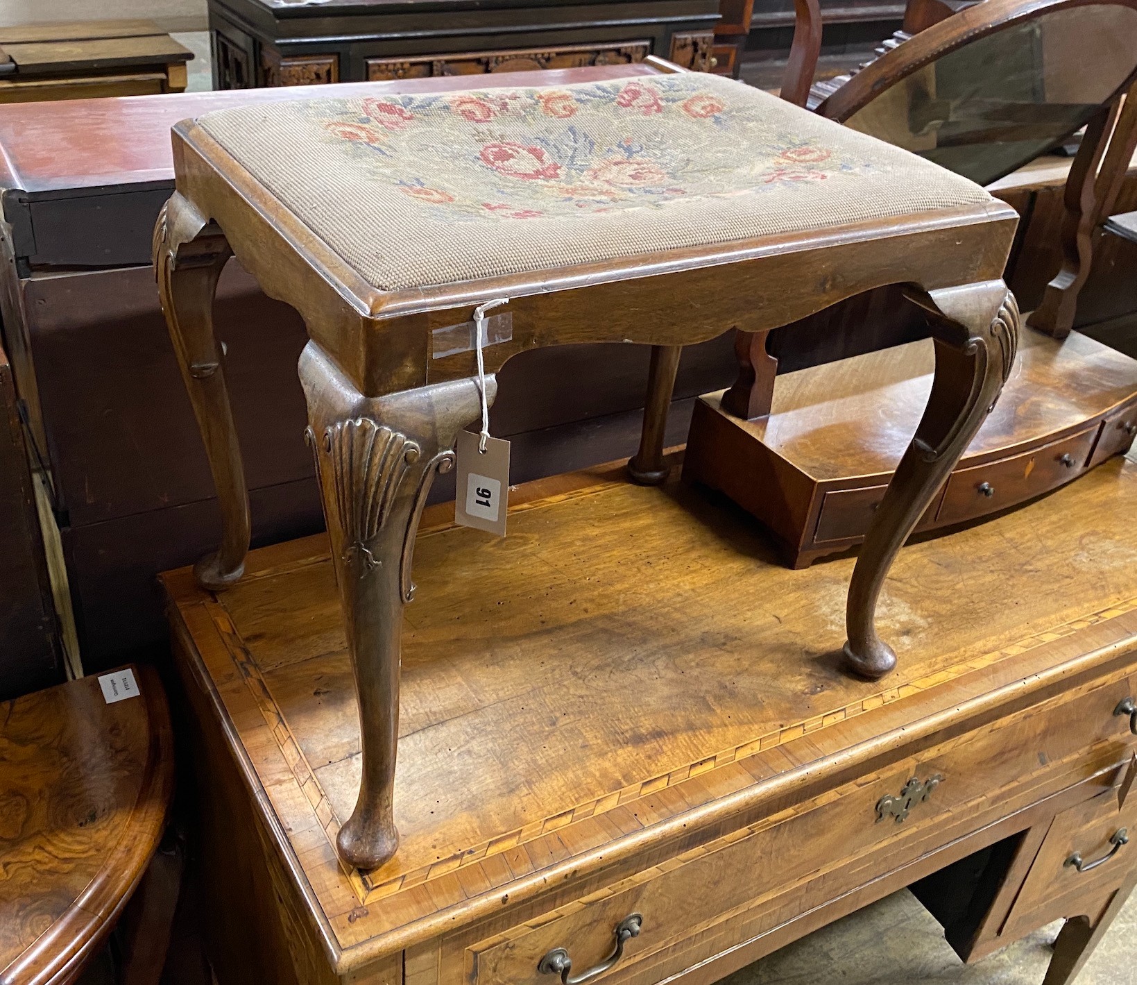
> What distance is there between the white paper auction tag seen at (x=482, y=484) and the string tie on tag seen at (x=482, y=365)?
10 cm.
> How far off is the white paper auction tag seen at (x=482, y=484) from whoever took this picture?
109 cm.
> Is the wooden chair leg seen at (x=377, y=552) more distant from the camera than 160 cm?
Nope.
> distance from camera to the string tie on tag seen at (x=482, y=365)?
102 cm.
> Let me check the distance from the point at (x=284, y=428) to the wooden chair leg seen at (x=377, y=552).
51 cm.
> What's the depth of the point at (x=284, y=428) in this frame?
151 cm.
> What's the z-distance of the point at (x=1018, y=618) from the camera?
150 cm.
> Range to the point at (x=977, y=104)?
147 cm.
